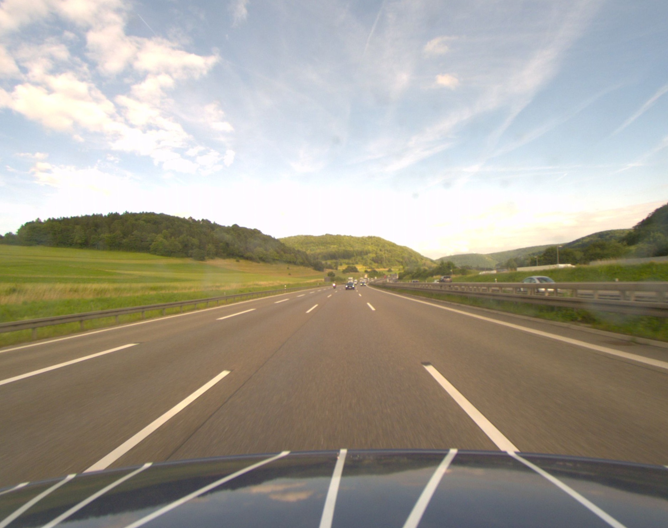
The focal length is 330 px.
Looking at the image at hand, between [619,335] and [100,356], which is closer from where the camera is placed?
[619,335]

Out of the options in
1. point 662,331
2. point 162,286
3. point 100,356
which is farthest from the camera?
point 162,286

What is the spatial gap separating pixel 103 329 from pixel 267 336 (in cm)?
910

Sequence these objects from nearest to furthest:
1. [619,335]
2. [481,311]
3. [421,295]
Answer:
[619,335], [481,311], [421,295]

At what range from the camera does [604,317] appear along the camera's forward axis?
8.03m

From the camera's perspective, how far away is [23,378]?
21.7 ft

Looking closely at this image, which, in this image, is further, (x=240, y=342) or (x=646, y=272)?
(x=646, y=272)

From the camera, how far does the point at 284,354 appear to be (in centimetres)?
759

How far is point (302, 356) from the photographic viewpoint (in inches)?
290

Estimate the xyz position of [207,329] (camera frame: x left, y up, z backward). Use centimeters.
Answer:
(497, -260, -1279)

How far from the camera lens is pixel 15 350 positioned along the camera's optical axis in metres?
10.2

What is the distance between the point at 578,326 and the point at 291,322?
1002cm

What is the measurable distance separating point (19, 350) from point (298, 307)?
13739 millimetres

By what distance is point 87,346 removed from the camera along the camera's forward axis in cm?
1024

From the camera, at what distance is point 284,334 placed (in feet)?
35.0

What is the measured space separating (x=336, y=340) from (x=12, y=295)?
3476cm

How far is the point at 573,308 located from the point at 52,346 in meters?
16.1

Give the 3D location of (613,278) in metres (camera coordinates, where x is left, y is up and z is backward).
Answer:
(-29.16, -1.56, -32.97)

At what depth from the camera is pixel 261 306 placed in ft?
78.6

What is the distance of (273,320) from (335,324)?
3508 millimetres

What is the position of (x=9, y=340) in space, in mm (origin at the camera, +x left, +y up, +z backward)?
(10932, -2603, -11204)

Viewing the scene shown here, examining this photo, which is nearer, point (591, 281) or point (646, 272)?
point (646, 272)

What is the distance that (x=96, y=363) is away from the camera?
754cm
